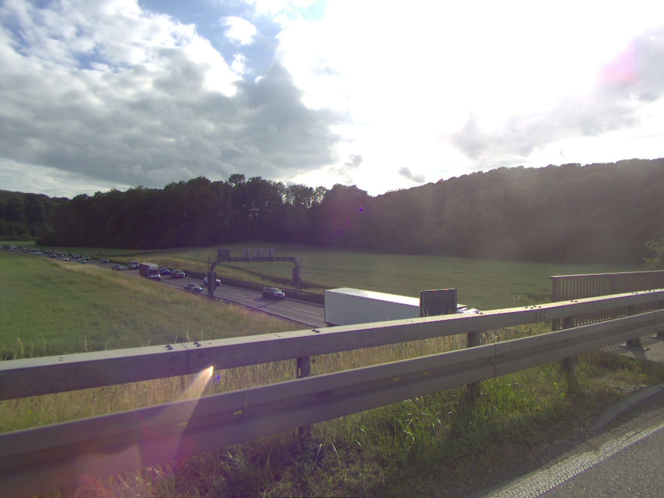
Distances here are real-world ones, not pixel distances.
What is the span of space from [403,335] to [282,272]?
149 feet

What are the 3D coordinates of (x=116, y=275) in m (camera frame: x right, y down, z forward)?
(-31.96, 3.72, 59.44)

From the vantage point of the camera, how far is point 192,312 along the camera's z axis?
117 ft

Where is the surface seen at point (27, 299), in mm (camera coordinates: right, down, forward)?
(-30589, 4894, 39893)

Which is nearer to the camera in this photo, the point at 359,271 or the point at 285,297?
the point at 285,297

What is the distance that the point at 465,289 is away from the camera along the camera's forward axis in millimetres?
55194

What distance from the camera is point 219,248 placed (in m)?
52.4

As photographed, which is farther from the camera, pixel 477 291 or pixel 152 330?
pixel 477 291

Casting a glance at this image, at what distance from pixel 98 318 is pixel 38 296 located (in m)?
16.2

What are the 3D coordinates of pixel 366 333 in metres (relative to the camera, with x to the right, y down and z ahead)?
(2.85, 6.78, 34.07)

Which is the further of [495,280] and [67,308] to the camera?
[495,280]

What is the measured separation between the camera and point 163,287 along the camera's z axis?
54419mm

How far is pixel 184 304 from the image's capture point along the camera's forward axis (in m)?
39.3

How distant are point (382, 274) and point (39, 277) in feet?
179

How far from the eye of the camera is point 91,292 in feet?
151

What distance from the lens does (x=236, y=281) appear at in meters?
71.7

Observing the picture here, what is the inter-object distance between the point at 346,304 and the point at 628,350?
99.0 feet

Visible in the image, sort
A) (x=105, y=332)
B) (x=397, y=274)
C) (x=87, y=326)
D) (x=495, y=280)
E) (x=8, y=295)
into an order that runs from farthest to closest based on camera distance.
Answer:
(x=397, y=274) → (x=495, y=280) → (x=8, y=295) → (x=87, y=326) → (x=105, y=332)

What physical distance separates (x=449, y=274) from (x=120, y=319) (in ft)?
184

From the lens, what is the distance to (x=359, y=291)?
34.4 metres

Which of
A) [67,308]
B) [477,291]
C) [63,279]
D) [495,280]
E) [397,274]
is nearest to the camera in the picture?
[67,308]

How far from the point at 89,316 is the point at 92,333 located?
22.3 feet

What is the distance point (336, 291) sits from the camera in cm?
3684
